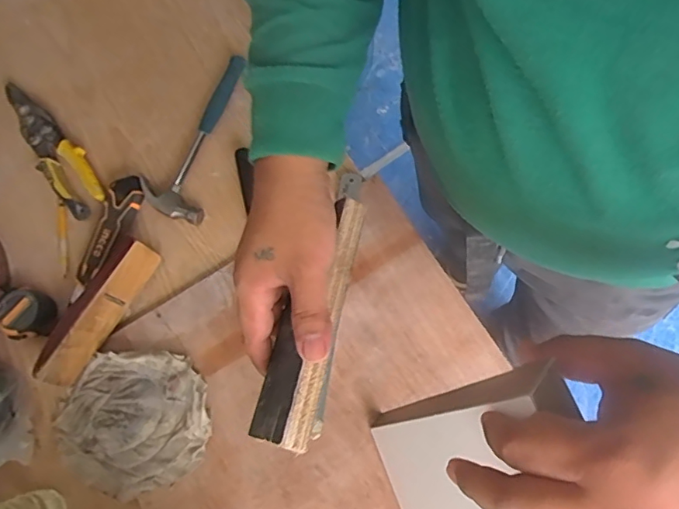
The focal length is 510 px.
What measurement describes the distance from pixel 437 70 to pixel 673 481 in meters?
0.231

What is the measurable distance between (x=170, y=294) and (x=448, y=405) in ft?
1.502

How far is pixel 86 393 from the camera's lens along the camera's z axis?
65.5 centimetres

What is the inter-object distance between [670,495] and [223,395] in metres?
0.530

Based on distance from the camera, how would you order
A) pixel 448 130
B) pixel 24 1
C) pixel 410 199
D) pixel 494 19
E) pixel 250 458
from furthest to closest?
pixel 410 199
pixel 24 1
pixel 250 458
pixel 448 130
pixel 494 19

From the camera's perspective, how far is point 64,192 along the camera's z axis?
2.370ft

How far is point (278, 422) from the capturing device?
0.330 metres

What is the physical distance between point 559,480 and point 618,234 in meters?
0.134

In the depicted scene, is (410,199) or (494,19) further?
(410,199)

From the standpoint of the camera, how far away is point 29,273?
730 millimetres

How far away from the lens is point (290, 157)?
32.6 centimetres

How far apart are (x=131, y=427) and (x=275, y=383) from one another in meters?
0.355

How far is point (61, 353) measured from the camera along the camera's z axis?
630 millimetres

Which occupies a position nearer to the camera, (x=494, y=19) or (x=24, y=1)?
(x=494, y=19)

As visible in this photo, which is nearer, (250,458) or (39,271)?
(250,458)

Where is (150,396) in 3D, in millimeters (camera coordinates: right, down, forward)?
(-224, 170, 635)

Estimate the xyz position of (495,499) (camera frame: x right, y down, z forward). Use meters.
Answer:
(0.072, 0.112, 0.229)

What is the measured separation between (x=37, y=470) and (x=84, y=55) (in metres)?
0.581

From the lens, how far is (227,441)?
2.051 feet

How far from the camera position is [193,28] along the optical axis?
78.4cm

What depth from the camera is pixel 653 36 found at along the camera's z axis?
0.623ft

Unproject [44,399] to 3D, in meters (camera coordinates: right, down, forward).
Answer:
(-0.365, 0.181, 0.671)

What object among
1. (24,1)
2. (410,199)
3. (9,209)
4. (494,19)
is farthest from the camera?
(410,199)
